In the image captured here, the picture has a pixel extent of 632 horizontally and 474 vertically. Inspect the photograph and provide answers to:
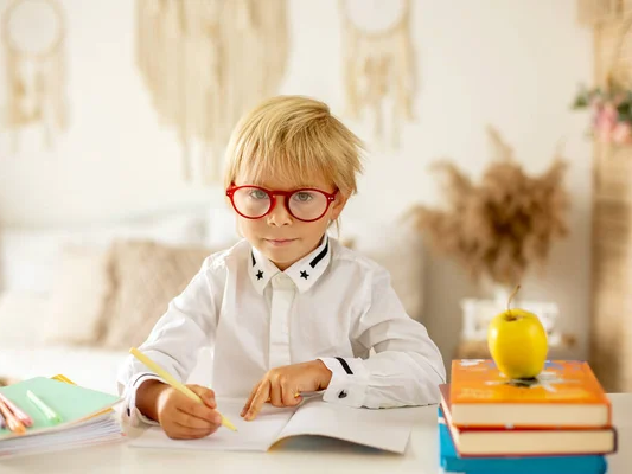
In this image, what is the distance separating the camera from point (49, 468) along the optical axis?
38.3 inches

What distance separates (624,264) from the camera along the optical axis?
312cm

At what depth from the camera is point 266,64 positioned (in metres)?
3.47

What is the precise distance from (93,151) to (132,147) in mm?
167

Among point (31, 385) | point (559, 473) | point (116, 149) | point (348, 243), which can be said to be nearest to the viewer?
point (559, 473)

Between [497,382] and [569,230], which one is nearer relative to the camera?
[497,382]

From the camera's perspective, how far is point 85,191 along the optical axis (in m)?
3.60

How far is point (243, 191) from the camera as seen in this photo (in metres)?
1.26

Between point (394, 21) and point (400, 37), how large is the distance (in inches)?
2.5

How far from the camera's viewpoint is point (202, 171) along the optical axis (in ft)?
11.6

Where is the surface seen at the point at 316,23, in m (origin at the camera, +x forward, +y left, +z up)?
(3.44, 0.00, 0.85)

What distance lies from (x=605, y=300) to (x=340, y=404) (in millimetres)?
2352

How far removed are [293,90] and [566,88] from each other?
3.53 ft

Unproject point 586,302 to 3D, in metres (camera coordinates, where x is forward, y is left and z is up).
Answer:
(3.47, -1.08, -0.26)

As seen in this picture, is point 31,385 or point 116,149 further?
point 116,149

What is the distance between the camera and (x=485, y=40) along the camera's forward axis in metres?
3.40

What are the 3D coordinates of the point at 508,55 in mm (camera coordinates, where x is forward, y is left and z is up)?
(3398, -755, 716)

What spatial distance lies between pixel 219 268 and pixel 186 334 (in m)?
0.12

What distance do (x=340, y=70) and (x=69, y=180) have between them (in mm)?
1210

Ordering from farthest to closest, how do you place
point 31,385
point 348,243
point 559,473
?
1. point 348,243
2. point 31,385
3. point 559,473

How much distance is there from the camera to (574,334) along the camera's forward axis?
348 cm

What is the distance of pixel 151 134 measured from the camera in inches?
139
